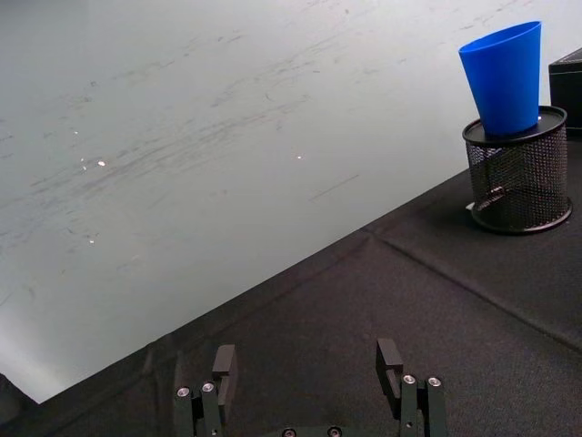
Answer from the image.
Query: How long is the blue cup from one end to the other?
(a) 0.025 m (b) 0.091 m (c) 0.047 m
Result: b
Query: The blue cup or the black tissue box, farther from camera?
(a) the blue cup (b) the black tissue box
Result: b
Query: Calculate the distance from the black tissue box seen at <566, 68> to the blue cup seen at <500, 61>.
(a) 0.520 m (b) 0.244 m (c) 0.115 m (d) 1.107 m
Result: b
